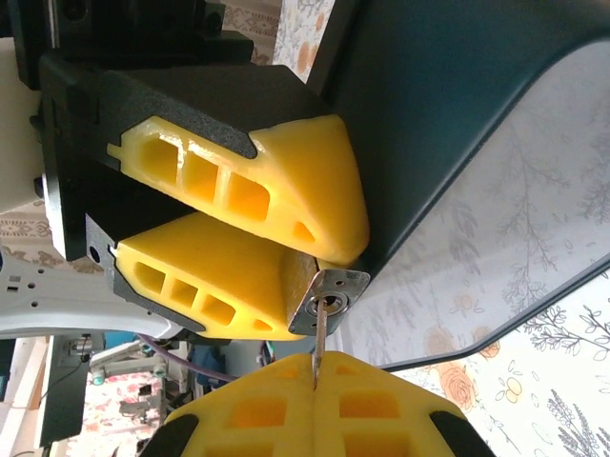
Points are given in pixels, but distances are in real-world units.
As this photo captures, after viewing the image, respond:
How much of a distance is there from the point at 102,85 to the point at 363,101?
0.066m

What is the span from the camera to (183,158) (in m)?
0.087

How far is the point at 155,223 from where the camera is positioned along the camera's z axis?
12.0 centimetres

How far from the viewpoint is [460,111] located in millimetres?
75

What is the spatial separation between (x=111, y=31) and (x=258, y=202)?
2.51 inches

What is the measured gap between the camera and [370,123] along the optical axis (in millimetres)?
102

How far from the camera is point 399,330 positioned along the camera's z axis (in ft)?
0.944

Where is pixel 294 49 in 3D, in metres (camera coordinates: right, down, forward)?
(-0.020, -0.253, 0.525)

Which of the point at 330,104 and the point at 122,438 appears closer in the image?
the point at 330,104

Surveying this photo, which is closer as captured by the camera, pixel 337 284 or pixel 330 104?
pixel 337 284

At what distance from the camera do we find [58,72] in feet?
0.285

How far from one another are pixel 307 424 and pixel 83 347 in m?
1.123

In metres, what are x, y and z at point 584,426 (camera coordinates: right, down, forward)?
(0.124, 0.088, 0.164)

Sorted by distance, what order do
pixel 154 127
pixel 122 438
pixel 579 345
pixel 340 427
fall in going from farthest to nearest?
pixel 122 438 → pixel 579 345 → pixel 154 127 → pixel 340 427

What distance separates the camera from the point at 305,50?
486 millimetres

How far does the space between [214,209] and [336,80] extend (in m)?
0.058

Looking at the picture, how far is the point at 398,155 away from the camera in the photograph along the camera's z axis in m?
0.092
